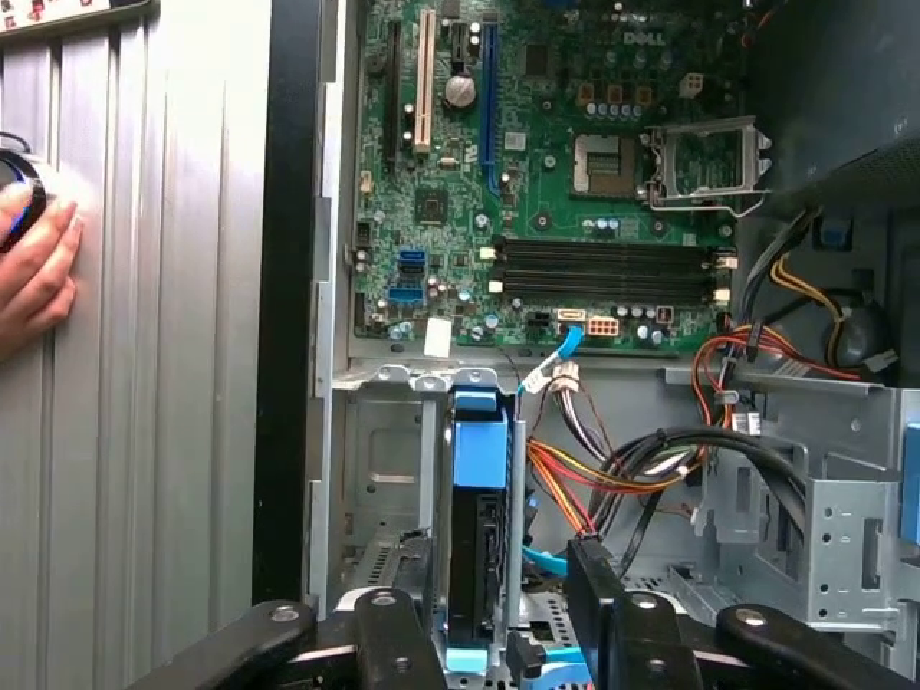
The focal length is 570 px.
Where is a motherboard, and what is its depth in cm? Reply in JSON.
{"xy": [532, 135], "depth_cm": 36.7}
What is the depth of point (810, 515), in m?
0.23
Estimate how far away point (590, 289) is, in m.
0.36
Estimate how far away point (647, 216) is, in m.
0.37
